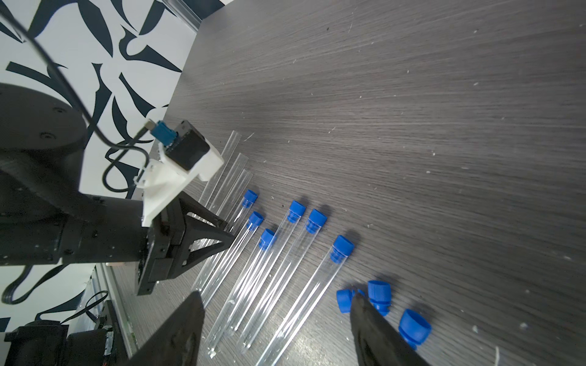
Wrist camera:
In the wrist camera frame, the gripper points at the blue stopper located at (414, 325) by going down.
The Euclidean distance from the gripper fingertips to the test tube located at (316, 220) is 11.1 centimeters.
The side offset from the fingertips to the blue stopper located at (414, 325) works out to 8.5 centimeters right.
